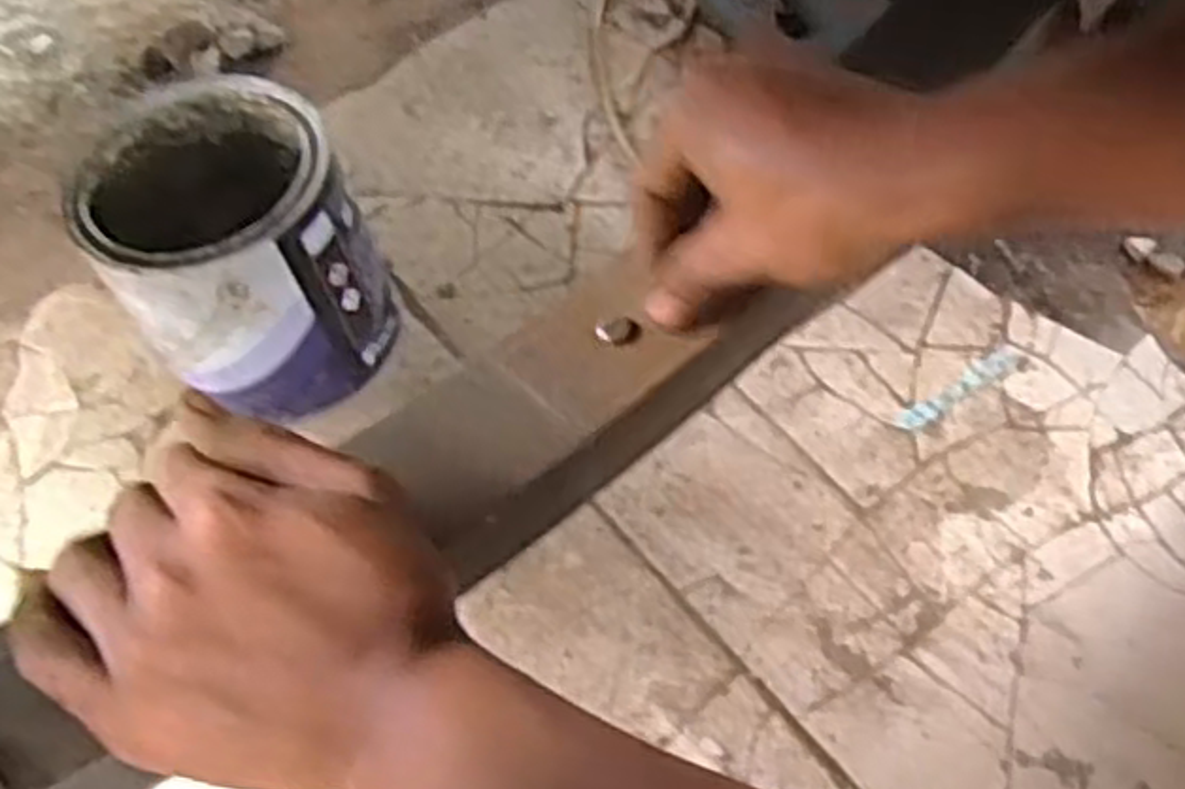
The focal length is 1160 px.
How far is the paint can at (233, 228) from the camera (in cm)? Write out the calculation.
Edge pixels: (156, 87), (306, 420)
Actual size ≈ 23.2 cm
Apparent size = √((306 − 156)² + (420 − 87)²) = 365 px
Distance = focal length × actual size / apparent size = 1160 × 23.2 / 365 = 73.7 cm
